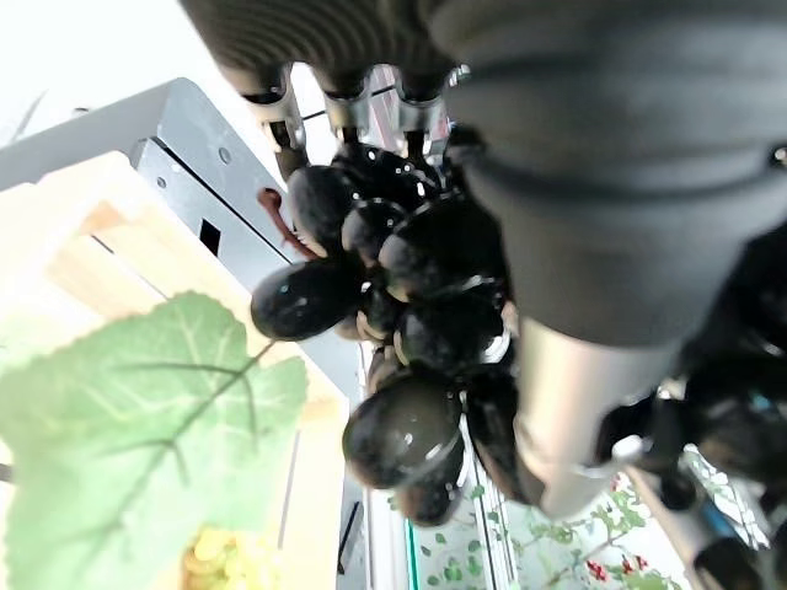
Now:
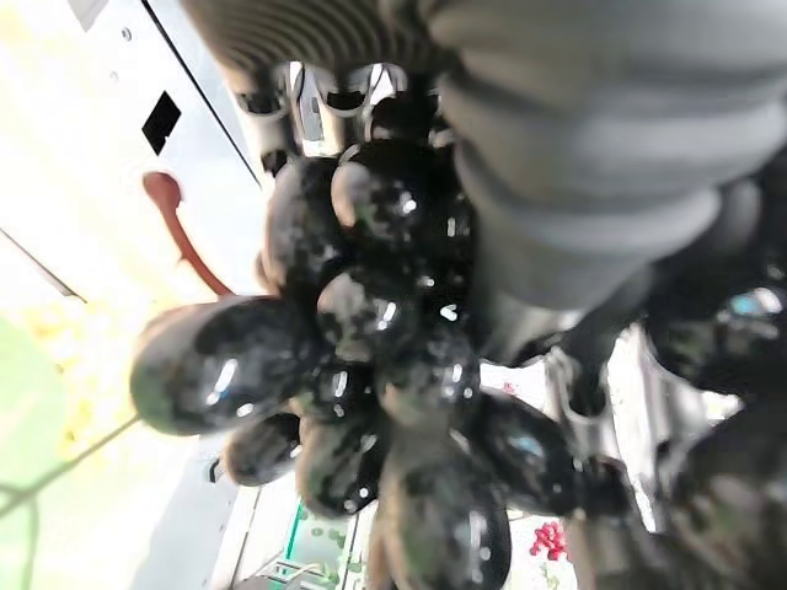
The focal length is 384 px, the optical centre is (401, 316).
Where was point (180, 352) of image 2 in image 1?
moved
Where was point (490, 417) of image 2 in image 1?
on the gripper
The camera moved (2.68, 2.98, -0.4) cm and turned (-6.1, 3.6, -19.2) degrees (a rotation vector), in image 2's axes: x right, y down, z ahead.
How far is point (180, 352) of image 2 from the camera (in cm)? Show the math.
Same point in image 1: it moved, so can't triangulate
Depth by eye ~ 5.6 cm
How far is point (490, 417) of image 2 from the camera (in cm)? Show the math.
Same point in image 1: it moves with the camera, so can't triangulate
Depth by eye ~ 7.2 cm
